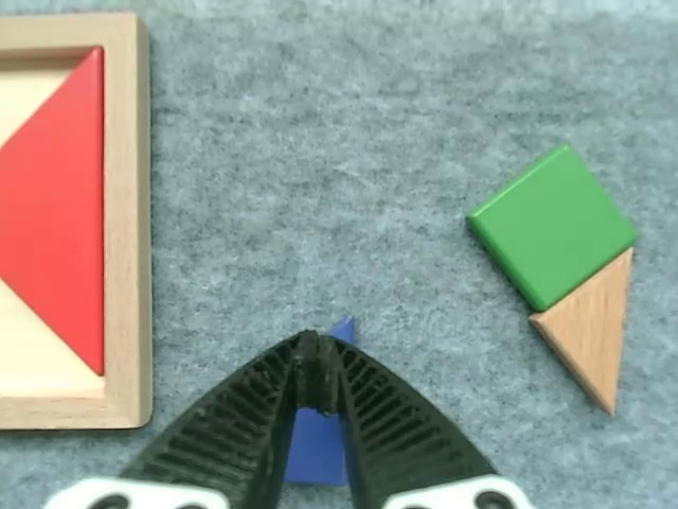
[request] Report the point-to-point distance between the plain wooden triangle at (588,323) and the spot at pixel (129,95).
[reply] 5.7 inches
[request] I want to know how far the spot at pixel (394,94) is from the camera.
[reply] 5.7 inches
[request] What distance separates the spot at pixel (516,220) from the green square at (551,225)?
[reply] 0.4 inches
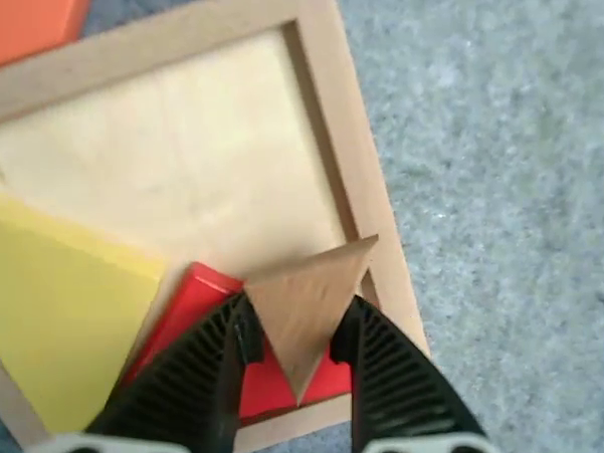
[request] Report the point-to-point distance between the large yellow triangle at (56,311) and the tan wooden triangle at (308,292).
[reply] 2.6 inches
[request] I want to know how far the square wooden tray at (348,130) is from the camera.
[reply] 4.2 inches
[request] What distance separates the spot at pixel (15,34) from the spot at pixel (22,314)?
[reply] 2.6 inches
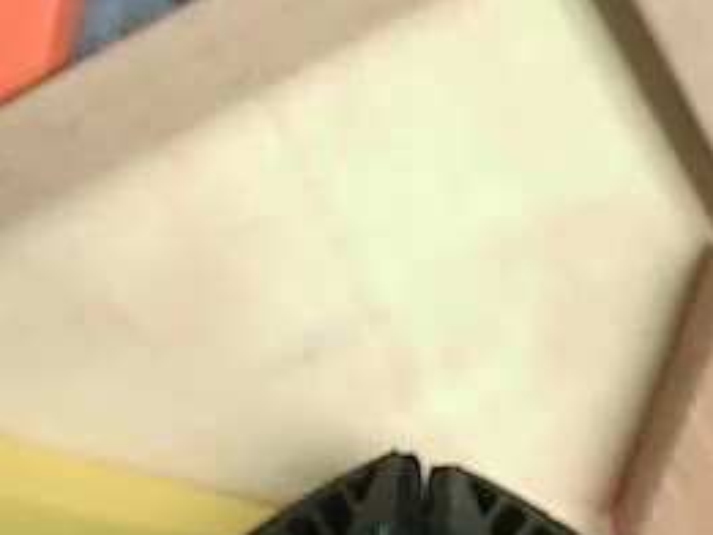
[request] Report the point-to-point distance between the spot at pixel (168,394) and the spot at pixel (585,159).
[reply] 1.9 inches
[request] I want to know how far the spot at pixel (173,383) is from the camera.
[reply] 5.1 inches
[request] What distance separates the spot at pixel (173,383) from the spot at pixel (465,91)?
[reply] 1.7 inches
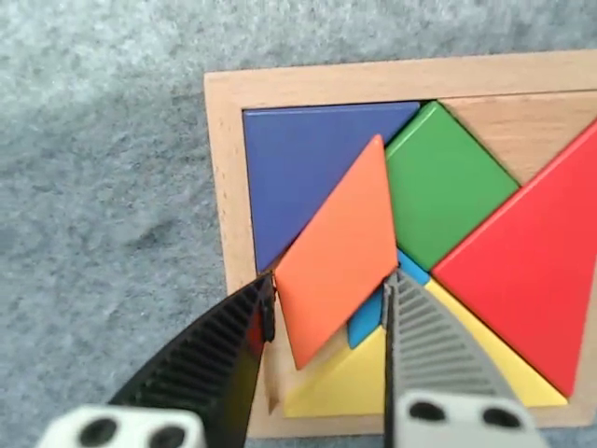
[request] Report the point-to-point distance between the green square at (443,182) and the orange parallelogram at (336,253).
[reply] 1.4 inches
[request] I want to know how far the yellow triangle at (373,383) is from the camera.
[reply] 5.3 inches
[request] What distance separates the large blue triangle at (298,159) from the spot at pixel (426,344)?
[reply] 2.2 inches
